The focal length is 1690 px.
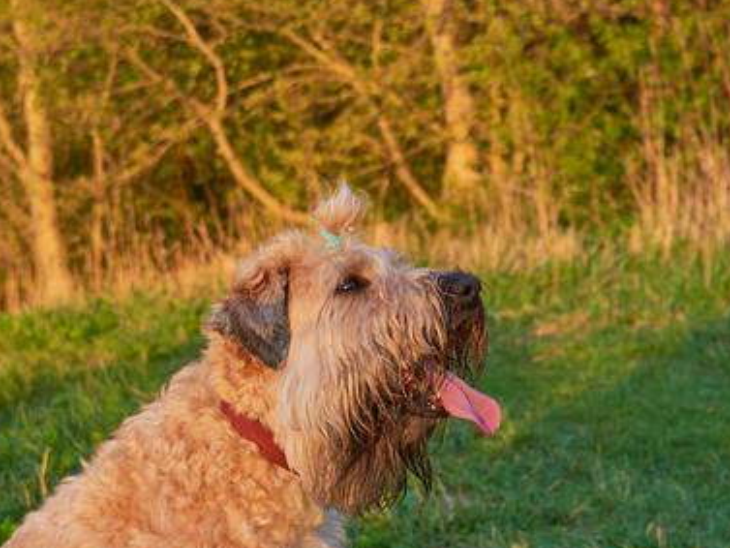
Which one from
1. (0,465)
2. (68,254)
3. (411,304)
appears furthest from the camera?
(68,254)

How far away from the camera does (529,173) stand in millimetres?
15816

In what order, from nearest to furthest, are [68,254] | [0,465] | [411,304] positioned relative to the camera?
[411,304] → [0,465] → [68,254]

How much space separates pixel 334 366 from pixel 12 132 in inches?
555

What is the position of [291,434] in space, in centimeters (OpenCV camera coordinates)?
(-18, 39, 413)

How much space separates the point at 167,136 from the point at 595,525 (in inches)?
397

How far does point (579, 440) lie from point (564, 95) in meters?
8.06

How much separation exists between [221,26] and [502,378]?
24.2ft

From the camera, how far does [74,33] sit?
15356 mm

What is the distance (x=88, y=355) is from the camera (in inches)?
396

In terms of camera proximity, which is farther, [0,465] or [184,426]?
[0,465]

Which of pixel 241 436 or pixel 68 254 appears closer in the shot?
pixel 241 436

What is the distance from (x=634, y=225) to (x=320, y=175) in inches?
179

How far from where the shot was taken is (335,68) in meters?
16.0

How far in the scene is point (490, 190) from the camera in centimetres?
1560

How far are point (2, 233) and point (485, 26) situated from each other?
5944mm

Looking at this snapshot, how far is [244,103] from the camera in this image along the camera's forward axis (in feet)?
53.8

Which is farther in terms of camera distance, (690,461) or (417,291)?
(690,461)

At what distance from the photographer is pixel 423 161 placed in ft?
58.2

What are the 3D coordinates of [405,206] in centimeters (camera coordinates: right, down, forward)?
(43, -70, 1780)

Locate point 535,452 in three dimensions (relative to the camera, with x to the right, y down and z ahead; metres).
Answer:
(0.84, 0.87, 8.22)

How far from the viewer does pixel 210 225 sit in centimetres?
1916

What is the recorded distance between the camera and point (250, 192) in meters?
17.8
